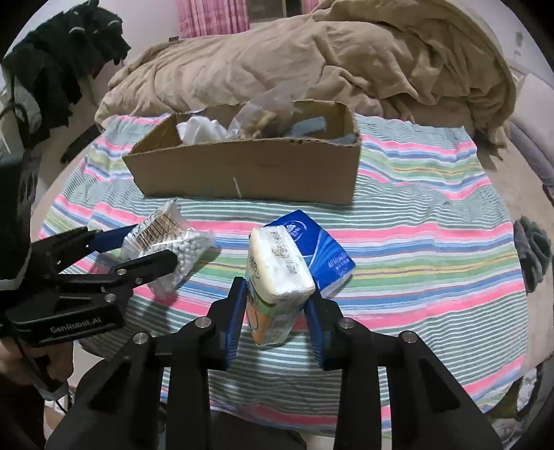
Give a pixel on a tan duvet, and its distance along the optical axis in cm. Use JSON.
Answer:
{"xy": [312, 59], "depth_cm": 29.2}

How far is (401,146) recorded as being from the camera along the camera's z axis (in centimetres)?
27.5

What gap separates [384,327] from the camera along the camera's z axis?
0.14 meters

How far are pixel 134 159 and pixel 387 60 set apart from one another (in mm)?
425

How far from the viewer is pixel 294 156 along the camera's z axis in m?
0.17

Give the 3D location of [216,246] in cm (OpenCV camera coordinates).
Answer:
(-5.1, 1.8, 18.8)

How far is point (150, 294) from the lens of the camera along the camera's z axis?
154mm

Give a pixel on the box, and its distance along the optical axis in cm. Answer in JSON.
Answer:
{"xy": [249, 170], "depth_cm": 18.5}

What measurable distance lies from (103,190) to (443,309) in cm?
47.1

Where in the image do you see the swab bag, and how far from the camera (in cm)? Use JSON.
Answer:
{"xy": [166, 246], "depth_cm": 15.2}

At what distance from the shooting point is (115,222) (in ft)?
0.69

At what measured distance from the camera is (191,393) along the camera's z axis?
4.3cm

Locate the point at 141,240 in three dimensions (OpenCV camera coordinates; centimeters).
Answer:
(-11.1, 1.2, 15.4)

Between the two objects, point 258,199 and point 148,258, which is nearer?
point 148,258

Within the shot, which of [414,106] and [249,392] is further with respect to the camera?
[414,106]

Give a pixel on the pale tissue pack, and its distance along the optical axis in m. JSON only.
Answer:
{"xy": [277, 277], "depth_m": 0.095}

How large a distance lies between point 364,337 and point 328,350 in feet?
0.05

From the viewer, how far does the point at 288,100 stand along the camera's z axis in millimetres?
195

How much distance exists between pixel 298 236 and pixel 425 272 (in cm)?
12.2

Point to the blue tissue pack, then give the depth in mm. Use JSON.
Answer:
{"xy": [319, 248], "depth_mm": 158}

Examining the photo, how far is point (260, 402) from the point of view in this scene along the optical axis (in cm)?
11.6

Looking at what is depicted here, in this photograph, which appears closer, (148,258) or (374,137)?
(148,258)
